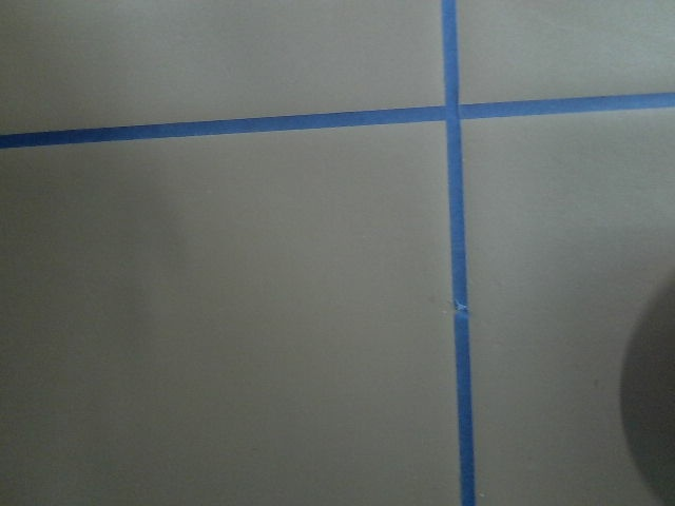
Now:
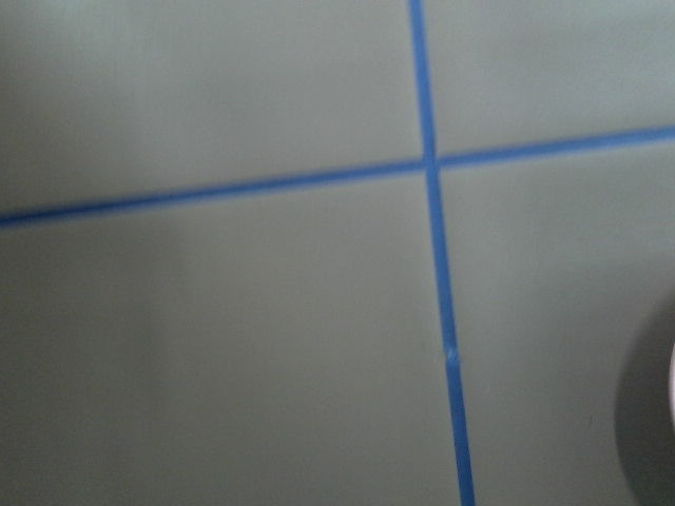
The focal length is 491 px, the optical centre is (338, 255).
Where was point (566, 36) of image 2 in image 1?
out of view
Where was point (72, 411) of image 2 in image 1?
[81, 292]
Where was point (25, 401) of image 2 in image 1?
[33, 277]
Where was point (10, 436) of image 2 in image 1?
[15, 312]
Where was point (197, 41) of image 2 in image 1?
out of view
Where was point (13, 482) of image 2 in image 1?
[16, 358]
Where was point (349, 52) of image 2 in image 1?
out of view
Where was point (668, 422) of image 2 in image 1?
out of view
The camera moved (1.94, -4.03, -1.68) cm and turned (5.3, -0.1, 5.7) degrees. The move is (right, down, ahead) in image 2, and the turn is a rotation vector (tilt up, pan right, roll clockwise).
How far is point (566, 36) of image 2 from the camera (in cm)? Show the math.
Same point in image 1: out of view, so can't triangulate
Depth by eye: about 35.4 cm
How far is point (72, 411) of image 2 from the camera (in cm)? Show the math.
Same point in image 1: (81, 292)
Lens distortion: small
Corrected for the turn = (81, 292) rotated by (-5.3, 0.1, -5.7) degrees = (86, 364)
Shift in y = 364 - 411 = -47 px
Pixels from centre = 364 - 255 = 109 px
Depth = (focal length * move down - pixels from centre * move ahead) / shift = (491 * (-4.03) - 109 * (-1.68)) / (-47) = (-1978.73 - (-183.12)) / (-47) = -1795.61 / (-47) = 38.2 cm
